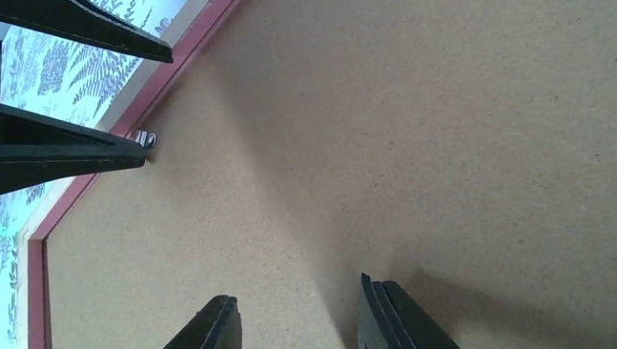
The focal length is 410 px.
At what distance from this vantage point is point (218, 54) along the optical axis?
16.6cm

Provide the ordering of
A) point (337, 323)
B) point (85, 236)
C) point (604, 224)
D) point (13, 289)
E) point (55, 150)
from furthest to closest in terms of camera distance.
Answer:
point (13, 289) → point (85, 236) → point (55, 150) → point (337, 323) → point (604, 224)

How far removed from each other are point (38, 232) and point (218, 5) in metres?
0.167

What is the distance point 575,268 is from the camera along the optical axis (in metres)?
0.080

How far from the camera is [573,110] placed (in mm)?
85

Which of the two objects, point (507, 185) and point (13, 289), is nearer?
point (507, 185)

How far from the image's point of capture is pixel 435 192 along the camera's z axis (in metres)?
0.099

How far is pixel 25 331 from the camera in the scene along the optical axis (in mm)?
202

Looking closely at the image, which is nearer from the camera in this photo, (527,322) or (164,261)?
(527,322)

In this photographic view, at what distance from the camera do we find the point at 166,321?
0.149 m

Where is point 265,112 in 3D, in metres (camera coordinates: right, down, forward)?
(-0.015, -0.022, 0.141)

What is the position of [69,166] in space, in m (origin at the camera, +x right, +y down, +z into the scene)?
(-0.092, -0.003, 0.153)

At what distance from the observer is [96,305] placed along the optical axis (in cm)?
18.1

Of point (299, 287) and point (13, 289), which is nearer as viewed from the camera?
point (299, 287)

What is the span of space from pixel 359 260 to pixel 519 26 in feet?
0.222

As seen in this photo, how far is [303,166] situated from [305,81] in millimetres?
28

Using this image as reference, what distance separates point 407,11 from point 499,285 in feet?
0.245

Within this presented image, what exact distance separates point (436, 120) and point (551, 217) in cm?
3.4

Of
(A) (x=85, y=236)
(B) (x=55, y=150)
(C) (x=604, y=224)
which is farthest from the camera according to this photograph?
(A) (x=85, y=236)

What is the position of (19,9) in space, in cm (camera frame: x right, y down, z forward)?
(-8.7, -5.0, 11.9)

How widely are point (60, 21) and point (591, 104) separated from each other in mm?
148

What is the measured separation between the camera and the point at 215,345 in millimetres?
68

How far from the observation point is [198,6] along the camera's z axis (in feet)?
0.546
